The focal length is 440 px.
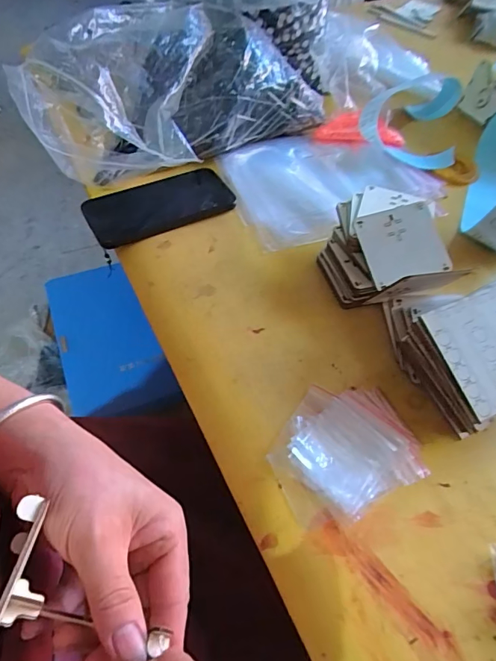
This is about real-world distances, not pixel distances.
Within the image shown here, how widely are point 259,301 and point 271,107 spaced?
269 mm

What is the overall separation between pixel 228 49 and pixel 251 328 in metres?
0.339

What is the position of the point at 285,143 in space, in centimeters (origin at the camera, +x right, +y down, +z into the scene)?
(5.0, -25.0, 58.7)

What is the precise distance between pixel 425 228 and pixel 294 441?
232mm

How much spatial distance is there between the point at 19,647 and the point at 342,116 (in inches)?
25.92

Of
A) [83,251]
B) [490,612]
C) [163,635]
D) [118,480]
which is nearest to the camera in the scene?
[163,635]

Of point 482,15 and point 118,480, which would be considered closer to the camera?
point 118,480

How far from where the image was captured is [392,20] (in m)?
0.880

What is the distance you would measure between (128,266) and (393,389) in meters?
0.291

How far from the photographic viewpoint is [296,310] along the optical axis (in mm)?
430

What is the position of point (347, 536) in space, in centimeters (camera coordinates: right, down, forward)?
(6.9, 14.3, 30.4)

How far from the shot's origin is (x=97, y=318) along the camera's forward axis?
0.826 meters

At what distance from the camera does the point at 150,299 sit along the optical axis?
0.438 meters

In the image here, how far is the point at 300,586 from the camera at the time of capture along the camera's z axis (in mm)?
291

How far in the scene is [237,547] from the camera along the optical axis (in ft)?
1.498

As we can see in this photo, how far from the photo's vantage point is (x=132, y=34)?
464mm

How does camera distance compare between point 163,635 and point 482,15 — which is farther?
point 482,15

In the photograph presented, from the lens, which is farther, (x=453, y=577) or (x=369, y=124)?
(x=369, y=124)

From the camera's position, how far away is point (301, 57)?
1.995 ft

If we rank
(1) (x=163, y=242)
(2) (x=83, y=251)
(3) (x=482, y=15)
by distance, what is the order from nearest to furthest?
1. (1) (x=163, y=242)
2. (3) (x=482, y=15)
3. (2) (x=83, y=251)

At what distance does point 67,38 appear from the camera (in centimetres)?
45.2

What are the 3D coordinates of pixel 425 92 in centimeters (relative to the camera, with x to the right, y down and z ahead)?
(26.9, -36.2, 66.5)

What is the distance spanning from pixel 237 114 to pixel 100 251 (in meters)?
1.088
